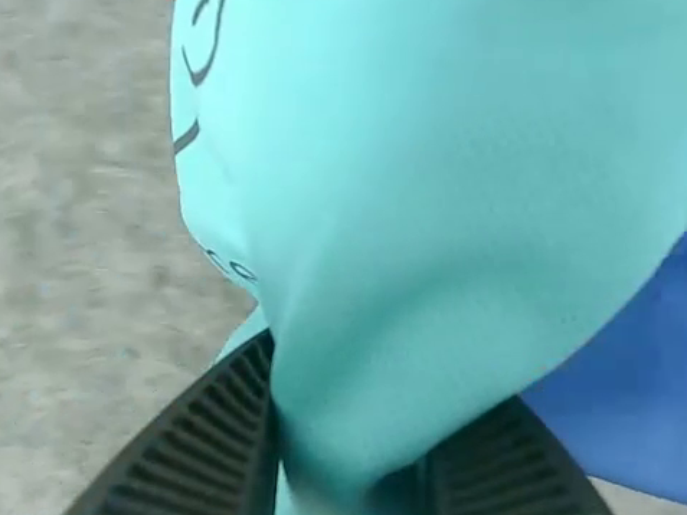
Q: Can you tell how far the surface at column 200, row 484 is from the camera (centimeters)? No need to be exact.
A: around 9 cm
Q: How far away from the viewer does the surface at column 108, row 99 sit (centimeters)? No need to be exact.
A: around 28 cm
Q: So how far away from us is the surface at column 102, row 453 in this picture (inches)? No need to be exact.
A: around 11 in
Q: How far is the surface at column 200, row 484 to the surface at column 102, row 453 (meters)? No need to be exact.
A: around 0.22 m
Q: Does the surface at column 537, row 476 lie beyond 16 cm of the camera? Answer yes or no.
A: no
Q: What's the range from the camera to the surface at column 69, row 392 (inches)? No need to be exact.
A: around 11 in
